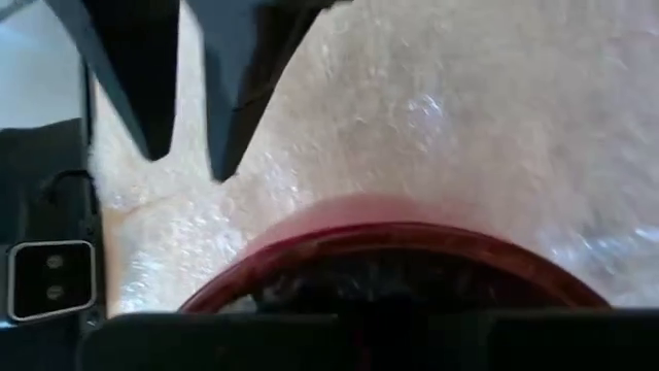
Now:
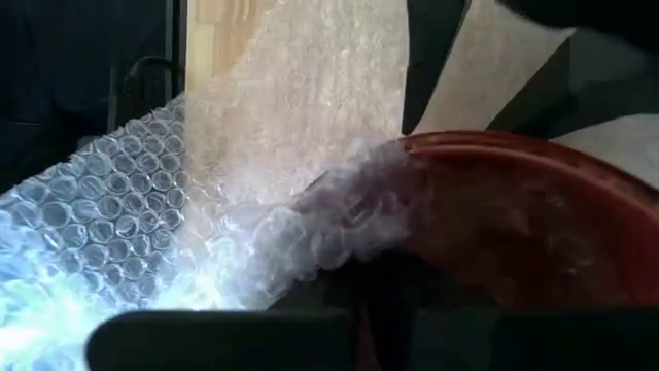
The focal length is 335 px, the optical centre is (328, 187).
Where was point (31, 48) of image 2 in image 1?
out of view
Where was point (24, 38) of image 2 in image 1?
out of view
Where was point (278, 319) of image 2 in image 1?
on the gripper
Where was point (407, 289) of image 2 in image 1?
on the gripper
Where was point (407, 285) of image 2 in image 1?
on the gripper
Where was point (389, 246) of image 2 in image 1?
on the gripper
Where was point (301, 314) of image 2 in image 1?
on the gripper
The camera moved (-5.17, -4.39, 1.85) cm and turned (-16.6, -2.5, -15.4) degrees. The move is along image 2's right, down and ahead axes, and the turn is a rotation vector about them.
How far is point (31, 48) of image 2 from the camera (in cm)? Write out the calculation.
Same point in image 1: out of view, so can't triangulate
Depth by eye ≈ 44.7 cm
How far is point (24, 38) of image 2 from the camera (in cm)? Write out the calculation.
Same point in image 1: out of view, so can't triangulate
Depth by eye ≈ 44.4 cm
